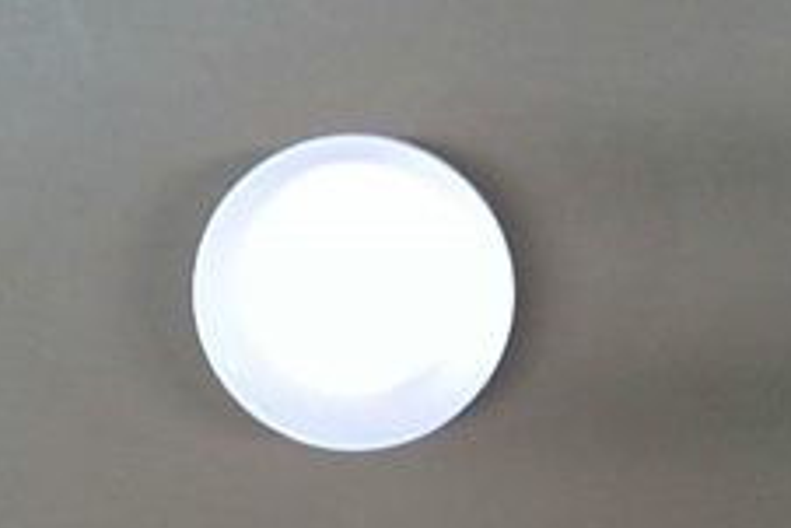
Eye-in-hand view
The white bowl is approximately 0.127m in width.
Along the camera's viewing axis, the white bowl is 0.543m out.
